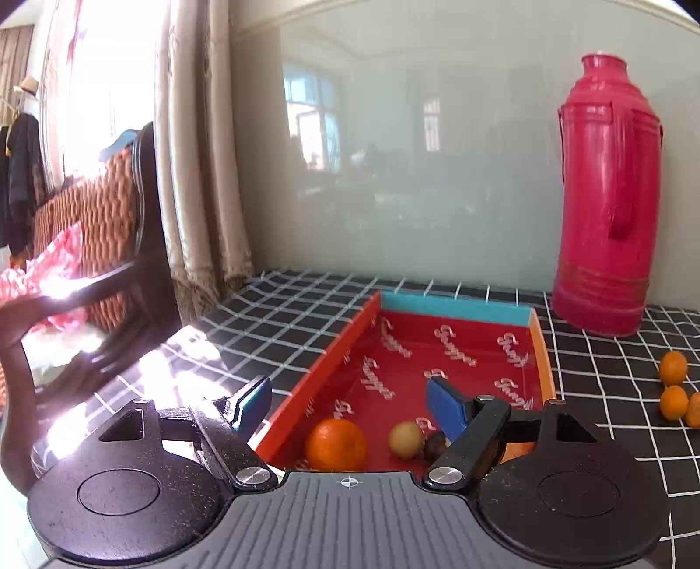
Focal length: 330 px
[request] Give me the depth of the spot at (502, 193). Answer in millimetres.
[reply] Around 450 millimetres
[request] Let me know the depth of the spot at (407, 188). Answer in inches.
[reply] Around 20.3 inches
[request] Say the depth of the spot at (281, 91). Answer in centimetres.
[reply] Around 53.5 centimetres
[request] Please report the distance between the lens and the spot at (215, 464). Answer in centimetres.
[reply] Around 6.6 centimetres
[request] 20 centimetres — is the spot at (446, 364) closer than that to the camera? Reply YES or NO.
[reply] NO
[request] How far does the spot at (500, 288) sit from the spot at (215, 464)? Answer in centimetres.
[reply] Around 49.6 centimetres
